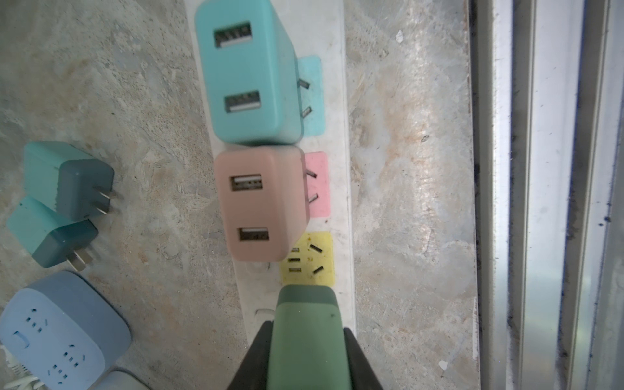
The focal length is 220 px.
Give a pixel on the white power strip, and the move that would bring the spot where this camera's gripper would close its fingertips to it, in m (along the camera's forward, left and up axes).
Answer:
(339,41), offset (0.008, -0.018, 0.124)

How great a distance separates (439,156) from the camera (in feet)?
0.443

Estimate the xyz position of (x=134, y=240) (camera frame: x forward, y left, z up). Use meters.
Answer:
(0.188, 0.144, -0.027)

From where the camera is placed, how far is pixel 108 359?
0.193m

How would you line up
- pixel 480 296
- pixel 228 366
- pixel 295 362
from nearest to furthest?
pixel 295 362 < pixel 480 296 < pixel 228 366

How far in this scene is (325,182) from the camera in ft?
0.392

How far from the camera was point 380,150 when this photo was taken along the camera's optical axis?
0.139 meters

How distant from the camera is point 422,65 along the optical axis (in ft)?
0.408

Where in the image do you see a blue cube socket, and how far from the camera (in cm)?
(61, 331), 18.7 cm

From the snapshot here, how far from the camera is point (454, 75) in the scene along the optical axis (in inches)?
4.86

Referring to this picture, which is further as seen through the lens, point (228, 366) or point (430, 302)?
point (228, 366)

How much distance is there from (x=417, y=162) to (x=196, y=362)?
25.6cm

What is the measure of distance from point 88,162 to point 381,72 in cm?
20.7

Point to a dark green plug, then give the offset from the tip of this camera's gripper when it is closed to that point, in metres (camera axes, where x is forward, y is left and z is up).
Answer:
(305, 340), offset (-0.026, -0.002, 0.012)

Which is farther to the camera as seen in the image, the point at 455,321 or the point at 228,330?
the point at 228,330

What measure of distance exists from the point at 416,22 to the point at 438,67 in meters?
0.026

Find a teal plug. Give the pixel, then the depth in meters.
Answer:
(246, 71), 0.069 meters

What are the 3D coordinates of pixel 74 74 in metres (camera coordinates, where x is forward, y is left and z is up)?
(0.158, 0.164, 0.091)

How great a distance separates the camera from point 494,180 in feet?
0.431

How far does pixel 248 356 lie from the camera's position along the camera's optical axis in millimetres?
65

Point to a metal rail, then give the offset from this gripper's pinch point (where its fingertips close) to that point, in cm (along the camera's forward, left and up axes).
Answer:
(547,169), offset (3.1, -14.3, 7.1)

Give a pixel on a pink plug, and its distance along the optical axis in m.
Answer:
(260,202), 0.078 m

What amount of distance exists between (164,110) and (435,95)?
17.7cm
